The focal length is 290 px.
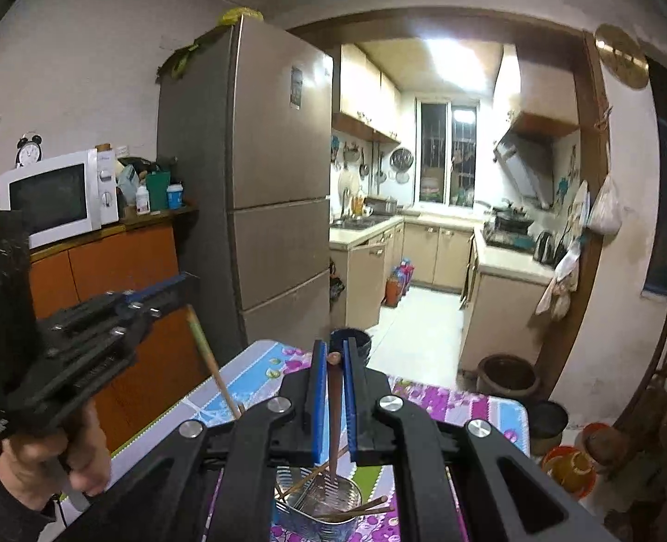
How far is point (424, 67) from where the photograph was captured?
208.3cm

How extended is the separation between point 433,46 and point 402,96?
1.402 metres

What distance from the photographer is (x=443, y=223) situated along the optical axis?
2.810 metres

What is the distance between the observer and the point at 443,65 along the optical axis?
6.305 ft

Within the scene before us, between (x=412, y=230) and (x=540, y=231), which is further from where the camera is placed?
(x=412, y=230)

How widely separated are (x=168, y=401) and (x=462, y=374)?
1739 millimetres

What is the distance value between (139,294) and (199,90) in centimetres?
101.5

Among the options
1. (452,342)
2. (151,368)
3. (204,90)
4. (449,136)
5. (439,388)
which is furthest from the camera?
(449,136)

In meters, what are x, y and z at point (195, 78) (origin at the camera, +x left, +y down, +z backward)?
(0.522, -0.738, -0.804)

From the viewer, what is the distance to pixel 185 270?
1099 millimetres

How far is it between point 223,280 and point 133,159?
596 mm

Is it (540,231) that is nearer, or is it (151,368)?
(151,368)

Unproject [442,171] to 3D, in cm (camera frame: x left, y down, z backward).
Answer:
(-133.1, -123.3, -316.0)

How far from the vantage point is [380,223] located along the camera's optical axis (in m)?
2.531

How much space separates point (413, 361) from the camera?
187.6 centimetres

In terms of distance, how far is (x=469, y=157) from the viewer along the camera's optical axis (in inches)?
117.13

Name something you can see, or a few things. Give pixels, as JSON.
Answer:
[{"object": "brown chopstick", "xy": [335, 406]}, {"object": "metal holder", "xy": [317, 515]}]

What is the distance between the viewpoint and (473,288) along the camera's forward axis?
177.6 cm
